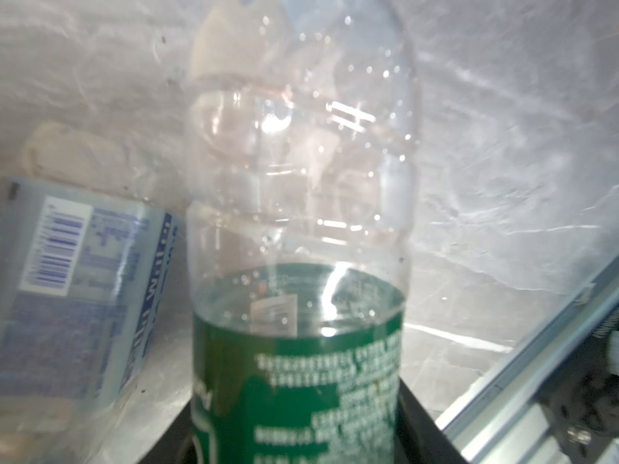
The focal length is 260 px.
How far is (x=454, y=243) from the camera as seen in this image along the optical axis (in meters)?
0.209

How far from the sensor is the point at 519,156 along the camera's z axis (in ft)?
0.765

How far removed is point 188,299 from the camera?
0.155 meters

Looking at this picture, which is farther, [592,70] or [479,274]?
[592,70]

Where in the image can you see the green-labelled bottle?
(299, 201)

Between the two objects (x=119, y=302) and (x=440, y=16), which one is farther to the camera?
(x=440, y=16)

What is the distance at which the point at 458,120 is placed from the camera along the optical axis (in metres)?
0.218

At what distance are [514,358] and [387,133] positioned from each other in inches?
8.14

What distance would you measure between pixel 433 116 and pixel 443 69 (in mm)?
42

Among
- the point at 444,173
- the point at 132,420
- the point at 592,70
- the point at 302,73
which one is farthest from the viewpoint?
the point at 592,70

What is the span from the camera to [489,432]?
0.688 ft

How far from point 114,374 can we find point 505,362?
0.274 meters

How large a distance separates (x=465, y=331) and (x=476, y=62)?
21.3 centimetres

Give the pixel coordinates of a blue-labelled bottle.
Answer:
(74,301)

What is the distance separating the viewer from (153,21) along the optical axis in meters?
0.160

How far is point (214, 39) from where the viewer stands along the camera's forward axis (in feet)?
0.556

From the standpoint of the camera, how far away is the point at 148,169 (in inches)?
6.07

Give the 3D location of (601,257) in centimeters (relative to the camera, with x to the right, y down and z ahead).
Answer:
(27.4, 2.2, 25.1)

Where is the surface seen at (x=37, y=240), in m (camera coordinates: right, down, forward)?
(-0.099, 0.003, 0.092)
